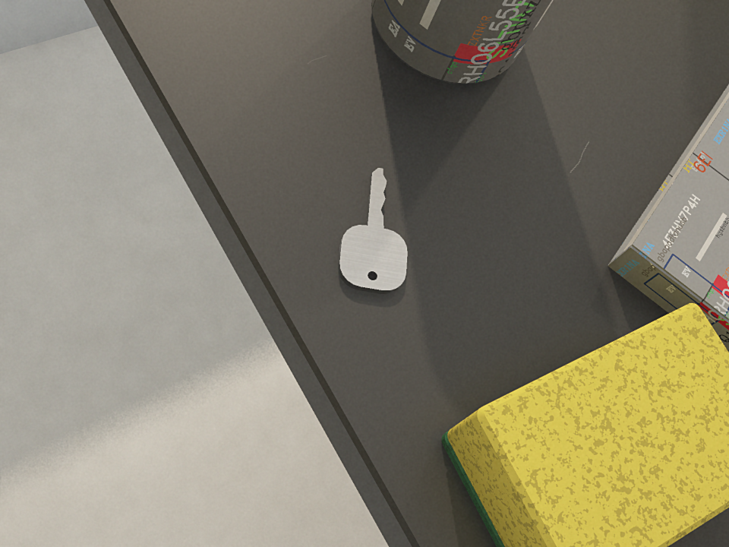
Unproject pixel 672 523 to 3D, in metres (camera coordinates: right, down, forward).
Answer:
(0.103, 0.083, 0.284)

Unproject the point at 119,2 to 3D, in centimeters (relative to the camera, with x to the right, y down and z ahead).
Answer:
(-10.5, -11.6, 36.3)

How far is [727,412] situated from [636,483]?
48 mm

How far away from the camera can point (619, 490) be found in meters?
0.284

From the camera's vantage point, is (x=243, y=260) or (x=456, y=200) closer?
(x=243, y=260)

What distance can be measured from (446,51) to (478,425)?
0.166 meters

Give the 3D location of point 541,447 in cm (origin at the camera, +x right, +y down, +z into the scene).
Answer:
(5.9, 5.8, 28.3)

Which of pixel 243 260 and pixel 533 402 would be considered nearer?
pixel 533 402

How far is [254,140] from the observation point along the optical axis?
35.2 centimetres

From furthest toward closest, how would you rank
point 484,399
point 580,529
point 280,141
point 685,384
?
1. point 280,141
2. point 484,399
3. point 685,384
4. point 580,529

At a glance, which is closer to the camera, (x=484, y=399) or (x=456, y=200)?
(x=484, y=399)

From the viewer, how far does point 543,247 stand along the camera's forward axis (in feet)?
1.196

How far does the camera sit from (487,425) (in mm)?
283

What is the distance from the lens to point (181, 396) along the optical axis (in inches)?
36.37

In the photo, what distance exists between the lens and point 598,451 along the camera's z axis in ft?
0.944

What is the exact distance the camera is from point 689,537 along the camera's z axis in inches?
12.89

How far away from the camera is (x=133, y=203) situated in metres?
1.000

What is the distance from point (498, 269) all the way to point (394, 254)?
1.82 inches

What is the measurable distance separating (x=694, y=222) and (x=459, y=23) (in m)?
0.131

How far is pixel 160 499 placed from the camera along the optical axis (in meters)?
0.877

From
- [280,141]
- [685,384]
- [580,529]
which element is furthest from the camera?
[280,141]

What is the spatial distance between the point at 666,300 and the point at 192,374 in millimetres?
665
